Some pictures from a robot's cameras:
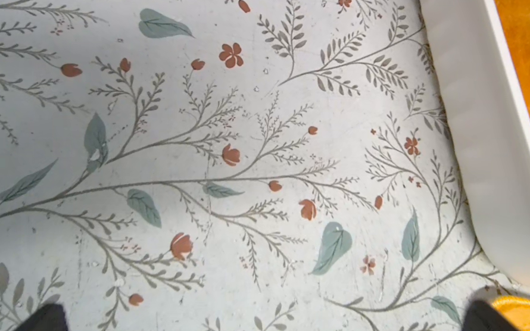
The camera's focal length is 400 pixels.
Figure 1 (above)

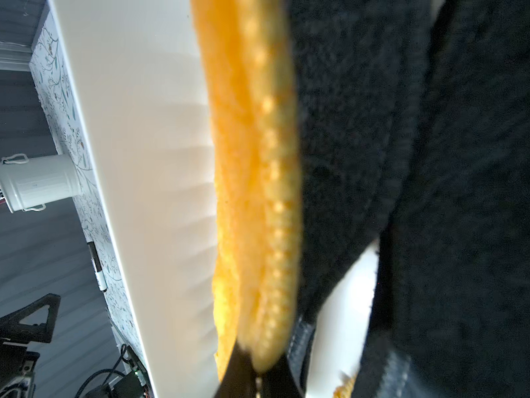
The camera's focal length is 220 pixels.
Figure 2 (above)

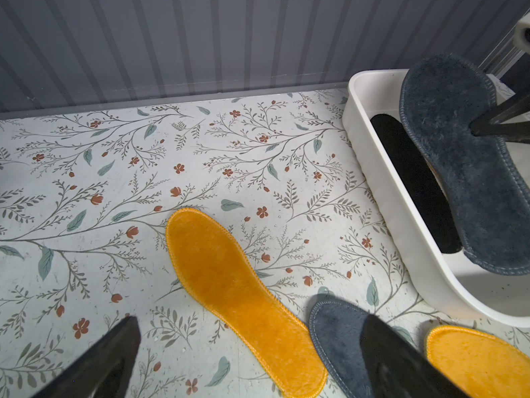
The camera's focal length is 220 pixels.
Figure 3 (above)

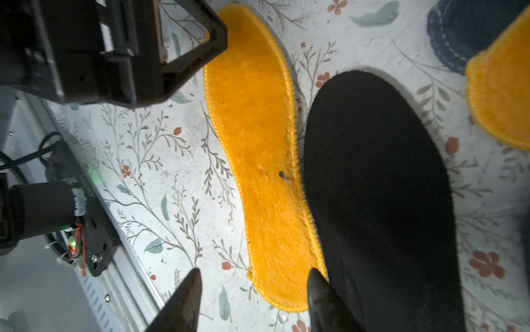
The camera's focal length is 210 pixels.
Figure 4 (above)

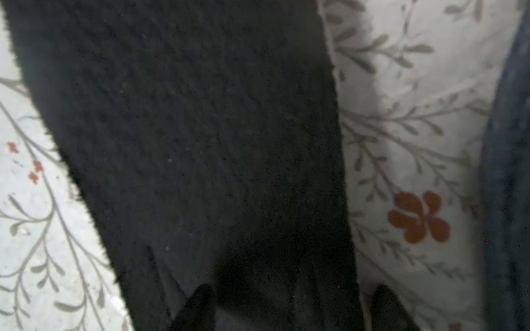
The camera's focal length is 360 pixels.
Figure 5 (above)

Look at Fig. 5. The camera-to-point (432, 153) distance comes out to eight centimetres.
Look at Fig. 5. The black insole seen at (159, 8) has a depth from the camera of eight centimetres.
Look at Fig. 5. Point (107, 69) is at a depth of nine centimetres.
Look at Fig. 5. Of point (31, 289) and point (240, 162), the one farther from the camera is point (31, 289).
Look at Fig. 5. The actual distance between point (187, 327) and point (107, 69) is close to six centimetres.
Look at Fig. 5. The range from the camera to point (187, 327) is nine centimetres.
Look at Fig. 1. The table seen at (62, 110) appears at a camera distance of twenty-one centimetres.
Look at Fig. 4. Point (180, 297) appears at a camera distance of seven centimetres.
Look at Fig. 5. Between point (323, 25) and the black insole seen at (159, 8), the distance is four centimetres.
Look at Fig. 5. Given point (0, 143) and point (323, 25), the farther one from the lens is point (0, 143).
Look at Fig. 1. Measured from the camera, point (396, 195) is twenty-eight centimetres away.
